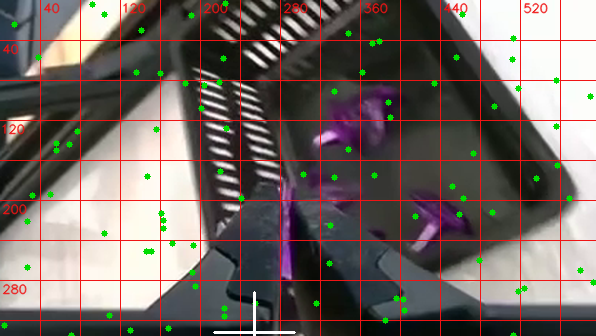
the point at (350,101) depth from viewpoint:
22.0 cm
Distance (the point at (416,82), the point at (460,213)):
5.9 cm
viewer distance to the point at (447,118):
19.3 cm
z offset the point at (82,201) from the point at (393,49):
13.7 cm
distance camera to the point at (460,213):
18.0 cm
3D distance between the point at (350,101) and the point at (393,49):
3.0 cm
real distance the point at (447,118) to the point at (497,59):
3.0 cm
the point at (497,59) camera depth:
19.2 cm
